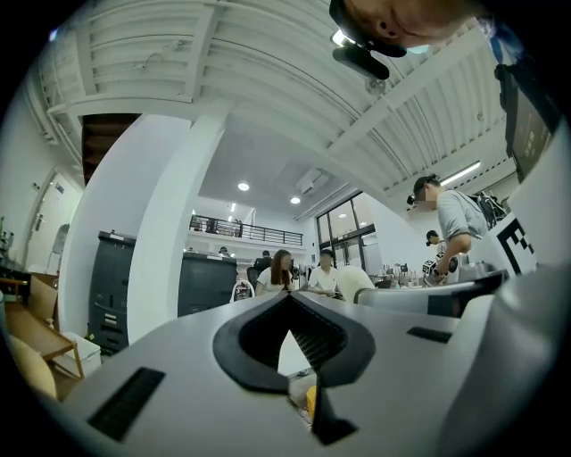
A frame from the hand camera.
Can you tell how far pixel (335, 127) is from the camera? 140.5 cm or so.
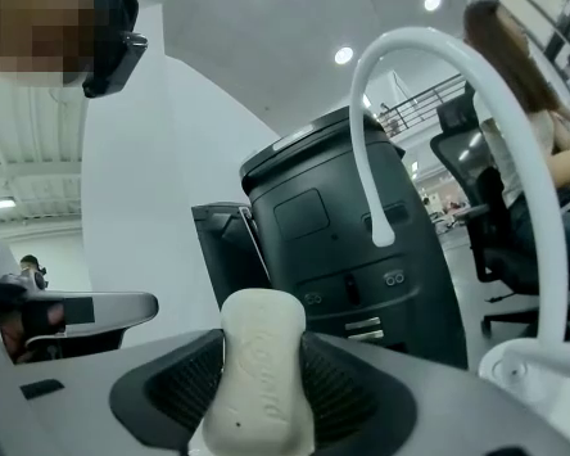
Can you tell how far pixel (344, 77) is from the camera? 406.9 cm or so.
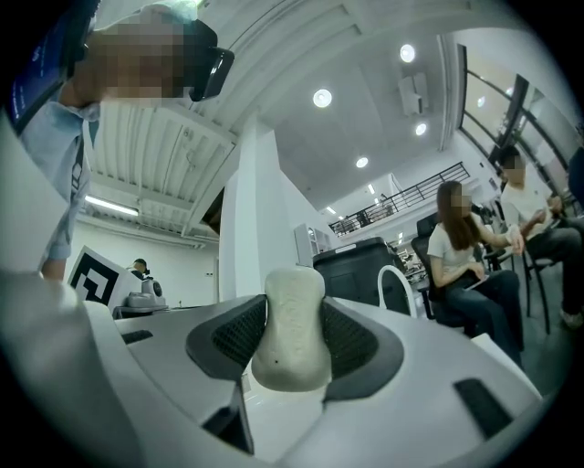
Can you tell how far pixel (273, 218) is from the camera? 72.3 cm or so.
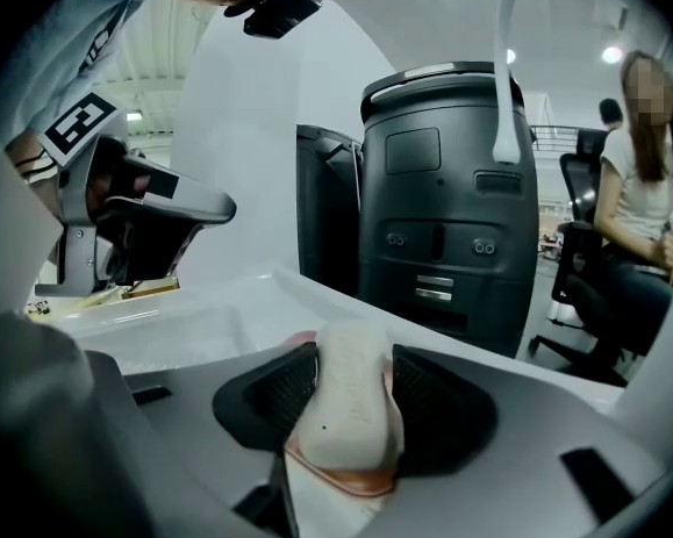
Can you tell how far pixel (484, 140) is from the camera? 28.4 cm or so.
